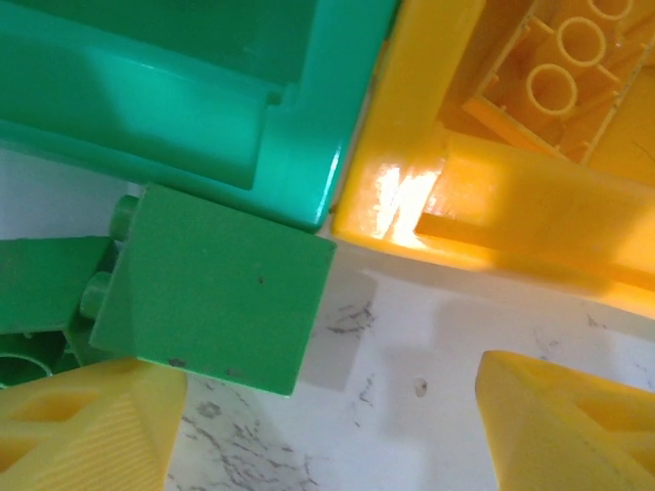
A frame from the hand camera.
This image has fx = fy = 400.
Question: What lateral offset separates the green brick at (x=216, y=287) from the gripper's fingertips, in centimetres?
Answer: 2.0cm to the left

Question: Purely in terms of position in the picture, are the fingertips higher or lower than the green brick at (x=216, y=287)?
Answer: lower

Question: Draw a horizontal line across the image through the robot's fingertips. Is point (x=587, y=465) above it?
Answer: no

